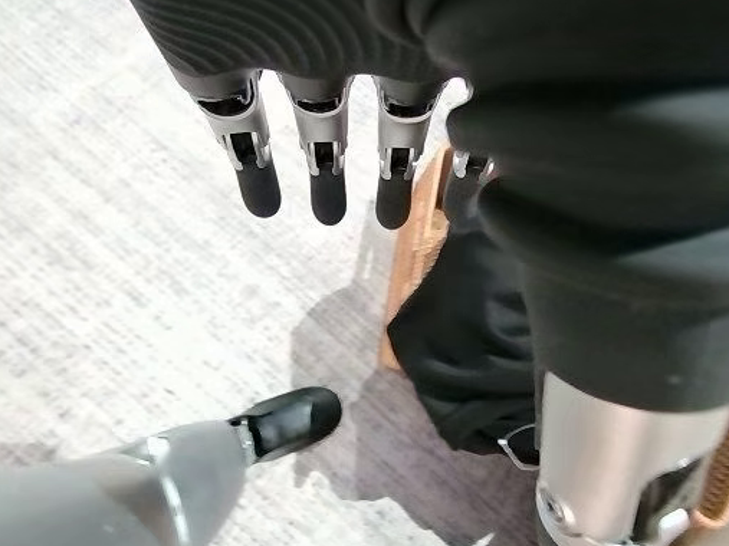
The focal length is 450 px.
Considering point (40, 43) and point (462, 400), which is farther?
point (40, 43)

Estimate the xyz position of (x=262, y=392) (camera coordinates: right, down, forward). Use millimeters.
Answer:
(-126, 148, 531)

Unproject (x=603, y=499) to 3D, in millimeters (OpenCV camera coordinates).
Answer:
(38, 36, 69)

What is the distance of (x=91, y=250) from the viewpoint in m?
0.548

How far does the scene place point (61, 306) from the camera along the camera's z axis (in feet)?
1.696

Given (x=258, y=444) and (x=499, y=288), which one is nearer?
(x=499, y=288)

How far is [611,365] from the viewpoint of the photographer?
0.197ft

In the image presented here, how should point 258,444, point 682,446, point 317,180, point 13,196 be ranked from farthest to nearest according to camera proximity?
point 13,196 > point 258,444 > point 317,180 > point 682,446

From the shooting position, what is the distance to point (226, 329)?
1.798 feet

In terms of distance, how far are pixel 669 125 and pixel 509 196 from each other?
0.020m

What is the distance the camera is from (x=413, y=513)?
515 millimetres

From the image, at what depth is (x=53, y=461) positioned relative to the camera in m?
0.458

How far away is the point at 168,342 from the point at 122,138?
0.291 metres

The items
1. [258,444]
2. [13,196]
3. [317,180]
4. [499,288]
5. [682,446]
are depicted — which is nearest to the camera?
[682,446]

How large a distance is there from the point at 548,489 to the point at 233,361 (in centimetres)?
50.4

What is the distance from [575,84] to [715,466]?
0.494 meters

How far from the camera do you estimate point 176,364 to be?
521mm

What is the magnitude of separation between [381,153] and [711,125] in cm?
12.5

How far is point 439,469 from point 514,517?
0.111 m

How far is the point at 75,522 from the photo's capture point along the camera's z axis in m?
0.186

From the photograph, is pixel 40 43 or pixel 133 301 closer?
pixel 133 301

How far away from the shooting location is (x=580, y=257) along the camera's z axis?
0.185ft

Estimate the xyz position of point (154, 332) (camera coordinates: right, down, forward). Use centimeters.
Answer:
(-25.6, 7.3, 52.9)
